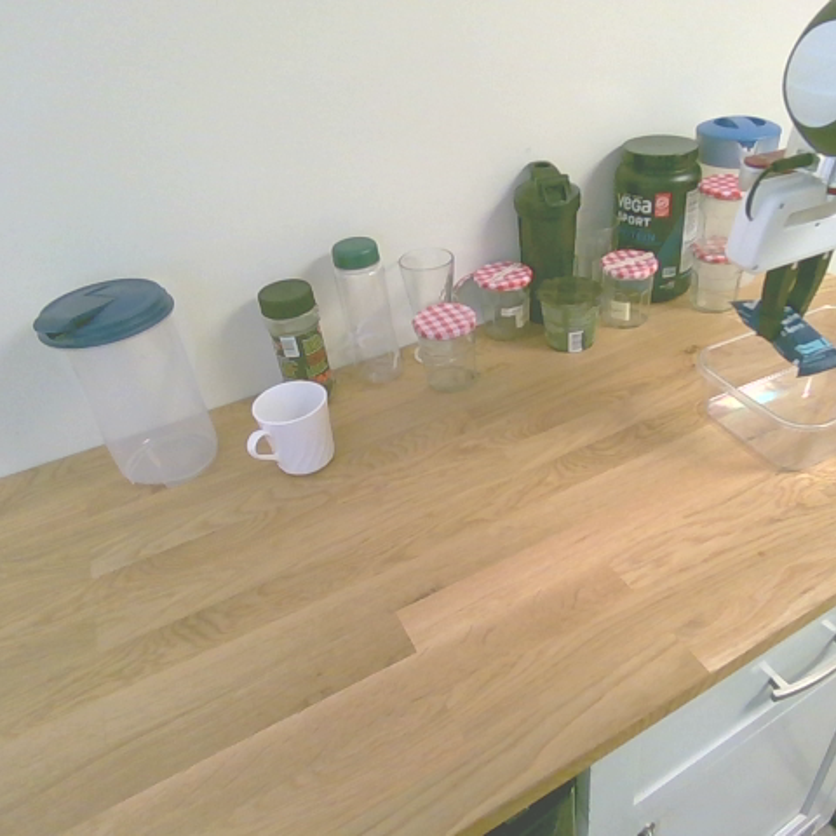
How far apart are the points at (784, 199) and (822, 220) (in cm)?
7.1
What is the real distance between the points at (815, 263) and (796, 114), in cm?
23.0
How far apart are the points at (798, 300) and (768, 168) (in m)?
0.18
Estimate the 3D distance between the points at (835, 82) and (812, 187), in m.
0.16
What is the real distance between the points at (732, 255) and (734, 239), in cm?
1.4
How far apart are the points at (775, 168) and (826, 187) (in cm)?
6.3
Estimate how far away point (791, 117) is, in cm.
48.5
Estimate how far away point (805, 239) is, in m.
0.63
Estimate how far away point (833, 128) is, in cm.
45.8
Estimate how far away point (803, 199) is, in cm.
59.1
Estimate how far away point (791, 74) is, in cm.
47.4
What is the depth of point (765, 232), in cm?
59.0
